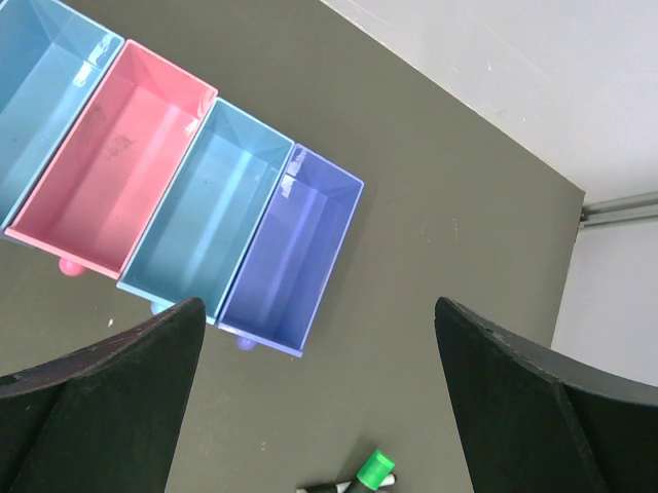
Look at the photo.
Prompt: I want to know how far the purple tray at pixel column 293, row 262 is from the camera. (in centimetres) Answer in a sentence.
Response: The depth is 41.1 cm.

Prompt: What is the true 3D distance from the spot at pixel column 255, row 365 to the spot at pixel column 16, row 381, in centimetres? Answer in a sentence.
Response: The distance is about 32.7 cm.

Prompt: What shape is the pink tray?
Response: The pink tray is a long rectangle with an open top.

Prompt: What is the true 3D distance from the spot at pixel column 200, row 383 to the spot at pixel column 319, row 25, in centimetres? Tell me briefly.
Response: Estimated: 39.8 cm.

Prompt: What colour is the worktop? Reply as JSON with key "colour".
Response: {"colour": "grey"}

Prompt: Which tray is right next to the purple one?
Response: A light blue tray is right next to the purple one.

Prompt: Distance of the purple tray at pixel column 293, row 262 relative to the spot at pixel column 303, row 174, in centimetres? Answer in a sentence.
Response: They're about 9.0 cm apart.

